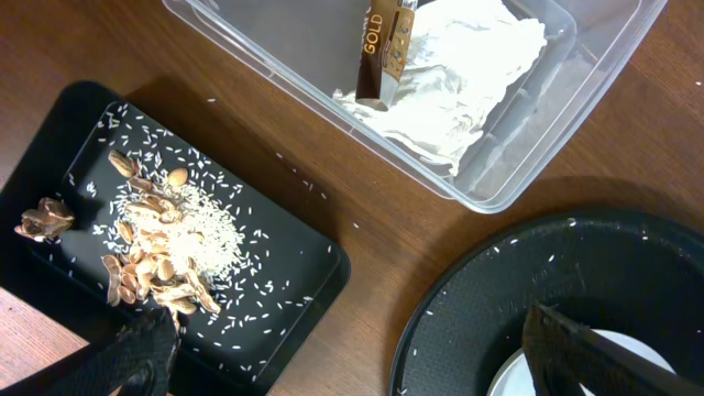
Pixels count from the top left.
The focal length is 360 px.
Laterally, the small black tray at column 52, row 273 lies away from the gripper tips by 278 millimetres left.
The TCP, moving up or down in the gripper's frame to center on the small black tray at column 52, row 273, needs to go 134 millimetres down.
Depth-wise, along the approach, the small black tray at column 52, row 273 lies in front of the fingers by 192 millimetres.
